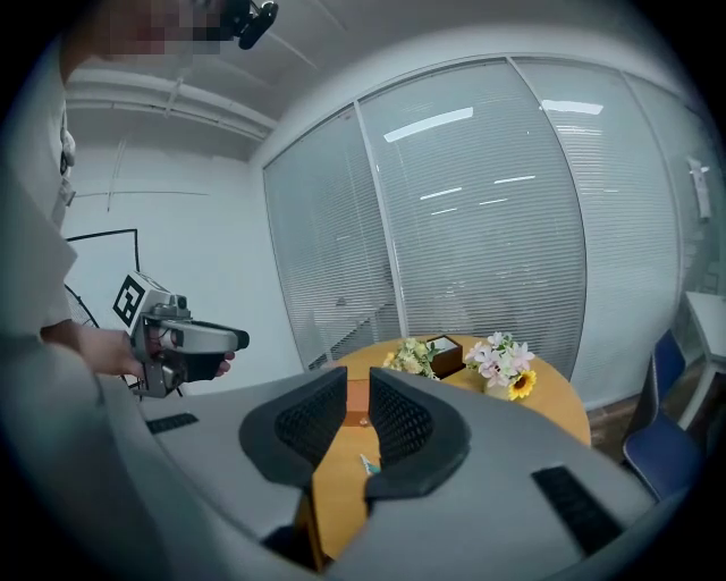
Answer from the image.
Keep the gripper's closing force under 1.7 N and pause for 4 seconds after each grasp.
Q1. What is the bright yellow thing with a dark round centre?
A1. It is a sunflower, which looks like part of a flower arrangement.

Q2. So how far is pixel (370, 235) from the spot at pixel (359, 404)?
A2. 0.900 m

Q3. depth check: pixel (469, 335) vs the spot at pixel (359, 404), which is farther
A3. Pixel (469, 335)

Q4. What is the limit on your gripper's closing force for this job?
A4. 1.7 N

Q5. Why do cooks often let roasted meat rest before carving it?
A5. Resting helps the meat hold on to its juices when it is cut.

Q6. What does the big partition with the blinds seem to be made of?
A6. It seems to be made of glass panels set in a metal frame.

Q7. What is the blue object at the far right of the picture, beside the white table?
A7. A chair

